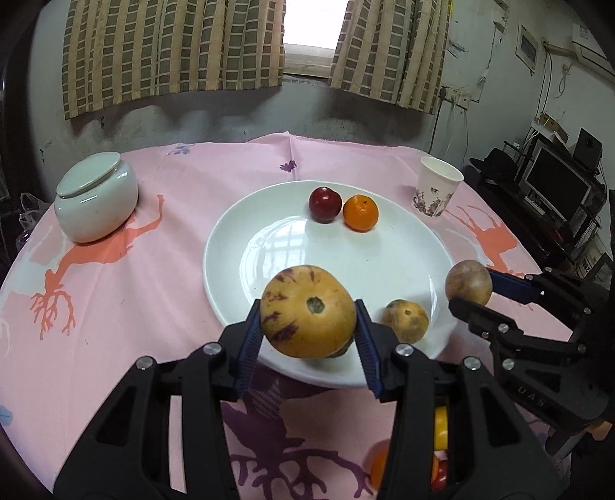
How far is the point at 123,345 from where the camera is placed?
0.142 m

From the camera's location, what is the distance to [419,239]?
0.269m

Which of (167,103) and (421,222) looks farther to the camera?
(167,103)

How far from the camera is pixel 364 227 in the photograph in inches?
11.06

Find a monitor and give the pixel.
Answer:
[554,184]

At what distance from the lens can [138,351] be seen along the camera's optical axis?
0.471 ft

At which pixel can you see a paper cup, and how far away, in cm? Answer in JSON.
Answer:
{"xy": [438, 192], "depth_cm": 29.8}

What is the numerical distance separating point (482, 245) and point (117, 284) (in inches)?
19.14

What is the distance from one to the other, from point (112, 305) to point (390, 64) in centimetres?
91.4

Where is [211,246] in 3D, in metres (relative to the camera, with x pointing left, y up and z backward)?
(0.087, -0.002, -0.204)

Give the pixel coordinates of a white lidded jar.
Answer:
[95,195]

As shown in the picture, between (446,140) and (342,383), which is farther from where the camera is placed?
(446,140)

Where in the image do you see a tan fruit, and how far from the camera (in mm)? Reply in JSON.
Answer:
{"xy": [405, 320], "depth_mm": 168}

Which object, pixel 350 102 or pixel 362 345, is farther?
pixel 350 102

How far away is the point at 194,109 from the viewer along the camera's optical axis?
2.332 ft

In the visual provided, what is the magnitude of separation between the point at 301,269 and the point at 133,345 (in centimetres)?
16.5

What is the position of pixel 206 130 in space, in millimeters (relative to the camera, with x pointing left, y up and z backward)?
(389, 438, -779)

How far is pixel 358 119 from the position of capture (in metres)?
0.873

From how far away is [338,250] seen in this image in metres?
0.261

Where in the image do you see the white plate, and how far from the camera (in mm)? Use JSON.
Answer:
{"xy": [230, 239], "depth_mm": 230}

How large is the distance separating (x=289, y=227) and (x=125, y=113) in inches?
36.39

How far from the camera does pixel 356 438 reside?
125 mm
